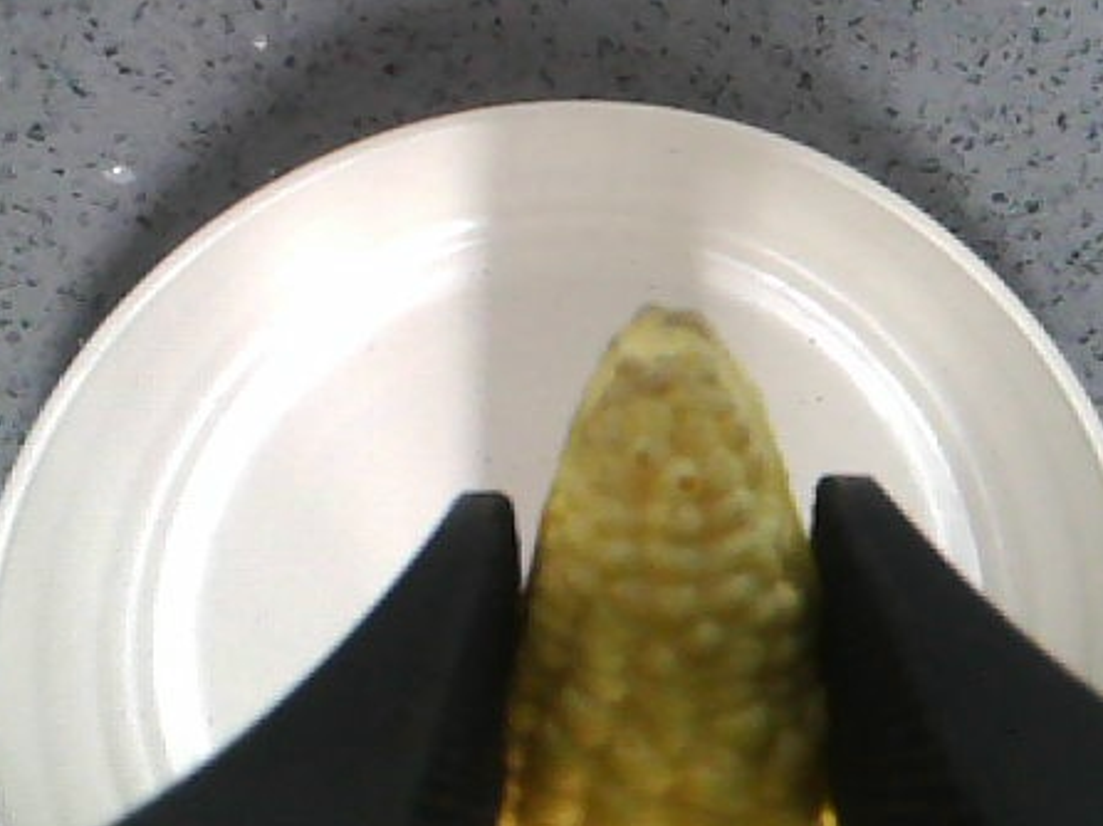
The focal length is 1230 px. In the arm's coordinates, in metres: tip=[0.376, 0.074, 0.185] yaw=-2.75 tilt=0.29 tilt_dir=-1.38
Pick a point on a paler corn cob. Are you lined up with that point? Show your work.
Paler corn cob: at (668, 636)
Where the gripper would land: (667, 554)
Offset right in the picture ≈ -0.001 m
Offset up in the picture ≈ 0.002 m
Picture right, in the arm's axes = (cos(yaw), sin(yaw)) = (cos(-2.75), sin(-2.75)) = (-0.924, -0.382)
Picture up, in the arm's axes = (-sin(yaw), cos(yaw)) = (0.382, -0.924)
Move = offset right × picture right + offset up × picture up = -0.001 × (-0.924, -0.382) + 0.002 × (0.382, -0.924) = (0.002, -0.001) m
Goal = tip + move = (0.376, 0.074) + (0.002, -0.001) = (0.378, 0.073) m
Distance to move = √(0.002² + (-0.001)²) = 0.002 m
Lined up (within 0.02 m)? 0.002 < 0.02, so yes
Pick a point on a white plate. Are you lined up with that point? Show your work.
White plate: at (246, 436)
Where the gripper would land: (667, 554)
Offset right in the picture ≈ -0.066 m
Offset up in the picture ≈ -0.013 m (as if seen from straight overhead; perspective puts the point's pixel above the landing spot)
Picture right, in the arm's axes = (cos(yaw), sin(yaw)) = (cos(-2.75), sin(-2.75)) = (-0.924, -0.382)
Picture up, in the arm's axes = (-sin(yaw), cos(yaw)) = (0.382, -0.924)
Move = offset right × picture right + offset up × picture up = -0.066 × (-0.924, -0.382) + (-0.013) × (0.382, -0.924) = (0.056, 0.037) m
Goal = tip + move = (0.376, 0.074) + (0.056, 0.037) = (0.432, 0.111) m
Distance to move = √(0.056² + 0.037²) = 0.067 m
Lined up (within 0.02 m)? 0.067 ≥ 0.02, so no
